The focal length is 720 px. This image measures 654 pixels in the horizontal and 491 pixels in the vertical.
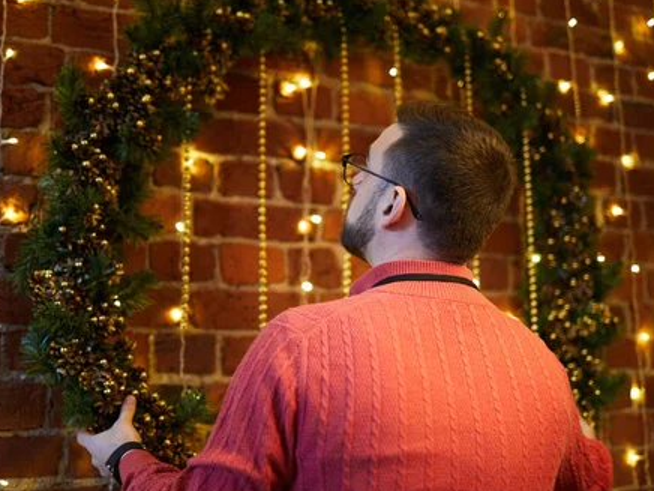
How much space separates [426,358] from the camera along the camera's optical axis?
1.05 meters

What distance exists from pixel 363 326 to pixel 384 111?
103 cm

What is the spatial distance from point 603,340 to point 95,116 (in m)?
1.41

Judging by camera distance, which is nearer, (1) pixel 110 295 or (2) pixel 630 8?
(1) pixel 110 295

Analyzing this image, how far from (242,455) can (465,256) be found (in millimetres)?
483

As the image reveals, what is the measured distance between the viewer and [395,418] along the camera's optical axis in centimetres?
101

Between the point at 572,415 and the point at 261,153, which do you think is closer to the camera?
the point at 572,415

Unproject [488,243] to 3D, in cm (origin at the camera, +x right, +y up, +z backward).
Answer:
(45, 0, -203)

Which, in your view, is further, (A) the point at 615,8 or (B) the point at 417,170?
(A) the point at 615,8

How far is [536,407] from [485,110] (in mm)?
1162

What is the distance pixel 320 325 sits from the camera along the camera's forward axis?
1055 millimetres

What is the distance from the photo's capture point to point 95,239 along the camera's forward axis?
1445 mm

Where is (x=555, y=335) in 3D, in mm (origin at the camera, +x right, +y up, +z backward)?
(599, -236, -1919)

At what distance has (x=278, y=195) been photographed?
1.79 metres

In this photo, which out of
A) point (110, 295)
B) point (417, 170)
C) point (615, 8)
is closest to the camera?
point (417, 170)

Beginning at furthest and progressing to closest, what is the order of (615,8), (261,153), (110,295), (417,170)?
(615,8) > (261,153) > (110,295) > (417,170)

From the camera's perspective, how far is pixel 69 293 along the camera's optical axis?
4.57 ft

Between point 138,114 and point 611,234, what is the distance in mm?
1447

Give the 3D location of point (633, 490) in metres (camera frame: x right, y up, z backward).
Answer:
(0.88, -0.70, -2.10)

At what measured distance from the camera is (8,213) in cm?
152

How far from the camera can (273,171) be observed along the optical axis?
180 cm

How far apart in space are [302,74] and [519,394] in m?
1.07

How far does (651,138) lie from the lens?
2332 mm
